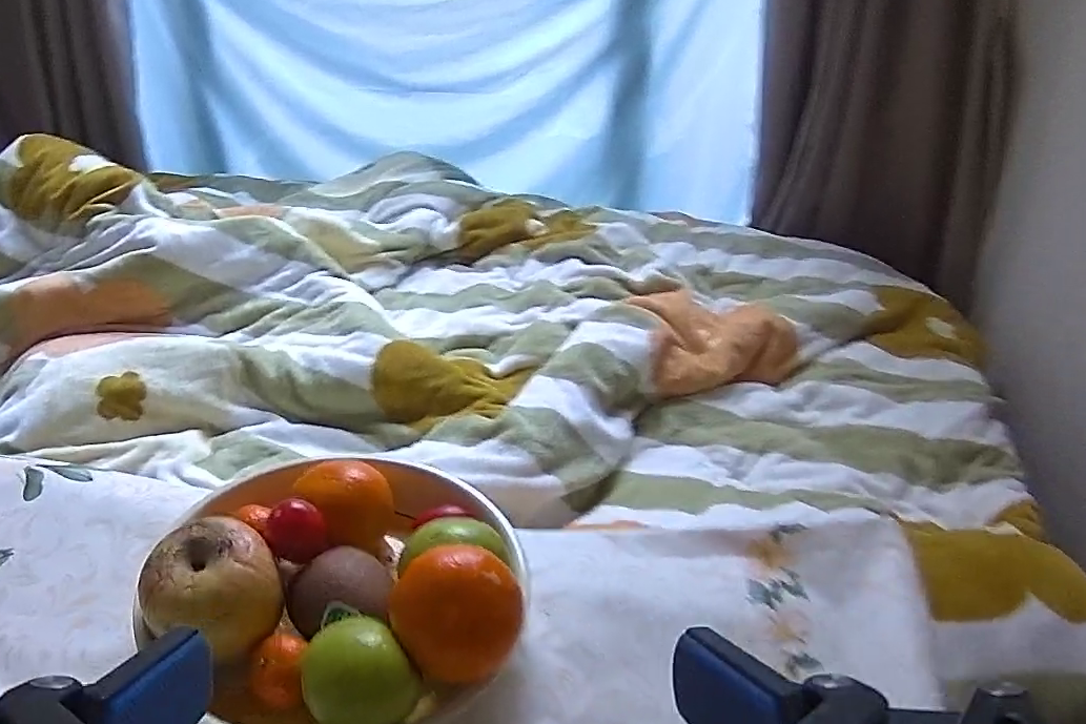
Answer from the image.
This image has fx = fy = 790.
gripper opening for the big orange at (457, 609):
5 cm
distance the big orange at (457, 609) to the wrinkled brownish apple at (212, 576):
11 cm
